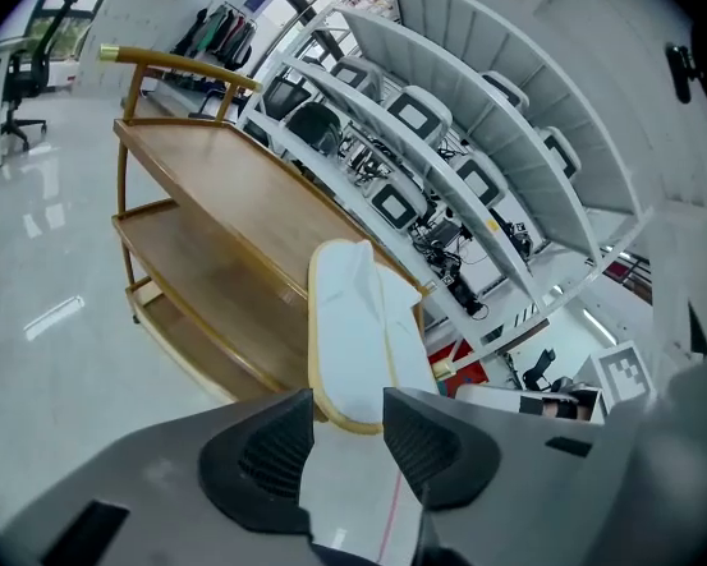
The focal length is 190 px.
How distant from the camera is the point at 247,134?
38.3 centimetres

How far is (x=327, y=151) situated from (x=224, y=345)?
130.9 cm

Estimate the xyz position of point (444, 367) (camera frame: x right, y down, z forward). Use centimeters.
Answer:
(11.1, 10.1, 21.1)

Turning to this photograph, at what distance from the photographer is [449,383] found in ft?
3.539

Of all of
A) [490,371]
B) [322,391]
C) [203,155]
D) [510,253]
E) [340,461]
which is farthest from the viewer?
[490,371]

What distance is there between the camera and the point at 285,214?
288 millimetres

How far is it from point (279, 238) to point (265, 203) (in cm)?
8.0

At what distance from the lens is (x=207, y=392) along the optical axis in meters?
0.512

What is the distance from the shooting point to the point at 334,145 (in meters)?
1.151

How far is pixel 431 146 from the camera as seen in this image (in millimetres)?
807

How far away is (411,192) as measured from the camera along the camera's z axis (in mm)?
965

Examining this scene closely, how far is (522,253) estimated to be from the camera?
85.5cm

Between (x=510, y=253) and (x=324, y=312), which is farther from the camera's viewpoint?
(x=510, y=253)

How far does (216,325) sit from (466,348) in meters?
1.423

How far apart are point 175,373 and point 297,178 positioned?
0.725m

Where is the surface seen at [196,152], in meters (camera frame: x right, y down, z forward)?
(-0.259, -0.224, 0.237)

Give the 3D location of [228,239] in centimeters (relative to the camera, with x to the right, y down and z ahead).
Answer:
(-12.3, -4.5, 17.0)

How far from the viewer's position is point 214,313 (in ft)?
1.030

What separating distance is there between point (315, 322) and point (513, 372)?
5497 mm

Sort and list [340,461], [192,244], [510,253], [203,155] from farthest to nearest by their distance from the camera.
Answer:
1. [510,253]
2. [340,461]
3. [192,244]
4. [203,155]

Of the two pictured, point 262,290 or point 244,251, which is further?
point 262,290

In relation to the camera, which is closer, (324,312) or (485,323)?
(324,312)

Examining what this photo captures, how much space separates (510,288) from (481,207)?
2.759 ft
